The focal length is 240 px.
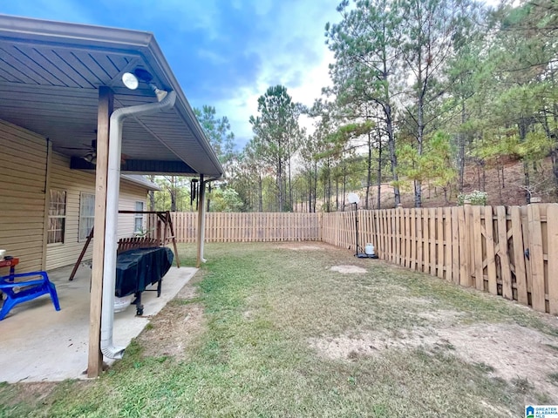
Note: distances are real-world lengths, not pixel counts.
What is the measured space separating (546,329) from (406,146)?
17.4 ft

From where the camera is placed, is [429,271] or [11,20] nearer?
[11,20]

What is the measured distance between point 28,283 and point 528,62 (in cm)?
917

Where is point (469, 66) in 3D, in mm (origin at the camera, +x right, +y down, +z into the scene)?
(5023, -3758, 6293)

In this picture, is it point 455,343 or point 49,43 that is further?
point 455,343

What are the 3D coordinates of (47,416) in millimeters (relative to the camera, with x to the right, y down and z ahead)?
(-1377, 1237, 1420)

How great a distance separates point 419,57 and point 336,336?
31.3 ft

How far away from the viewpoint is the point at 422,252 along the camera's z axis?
197 inches

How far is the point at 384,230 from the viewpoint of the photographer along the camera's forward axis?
6336 mm

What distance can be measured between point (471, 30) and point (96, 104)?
31.6 ft

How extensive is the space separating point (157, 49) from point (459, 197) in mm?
10230

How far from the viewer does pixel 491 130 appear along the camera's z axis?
700 centimetres

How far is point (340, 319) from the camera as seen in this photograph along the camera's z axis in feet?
9.20

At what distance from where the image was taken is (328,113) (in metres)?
10.8

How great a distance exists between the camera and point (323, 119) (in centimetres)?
1098

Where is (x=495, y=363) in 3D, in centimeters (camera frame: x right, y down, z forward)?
(174, 124, 192)

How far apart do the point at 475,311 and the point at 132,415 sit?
3.63 m

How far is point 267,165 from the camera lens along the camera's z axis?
52.4 feet

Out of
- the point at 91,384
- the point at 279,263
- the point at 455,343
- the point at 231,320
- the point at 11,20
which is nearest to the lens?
the point at 11,20

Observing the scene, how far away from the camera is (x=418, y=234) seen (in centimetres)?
512

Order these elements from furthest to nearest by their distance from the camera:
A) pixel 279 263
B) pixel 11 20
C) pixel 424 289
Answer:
pixel 279 263
pixel 424 289
pixel 11 20

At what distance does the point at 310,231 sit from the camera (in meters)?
11.5
